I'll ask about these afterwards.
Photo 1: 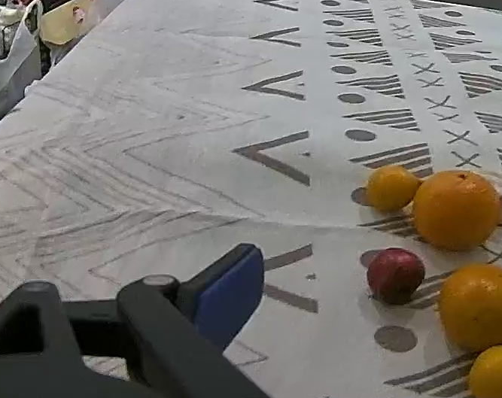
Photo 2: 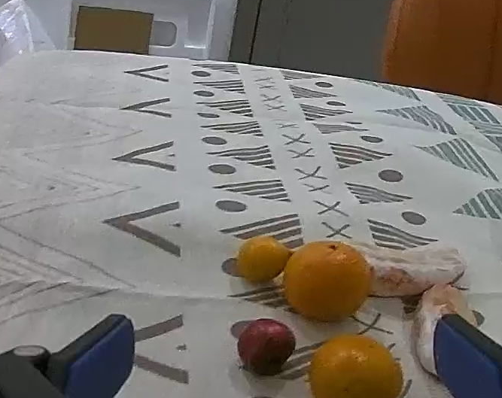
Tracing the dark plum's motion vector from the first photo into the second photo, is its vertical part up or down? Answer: down
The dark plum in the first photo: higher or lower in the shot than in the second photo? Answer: higher
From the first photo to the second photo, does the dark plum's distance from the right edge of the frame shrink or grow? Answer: grow
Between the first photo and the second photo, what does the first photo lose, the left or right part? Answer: right
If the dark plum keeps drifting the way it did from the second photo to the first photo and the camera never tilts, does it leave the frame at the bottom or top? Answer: top
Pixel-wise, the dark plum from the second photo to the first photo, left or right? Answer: right
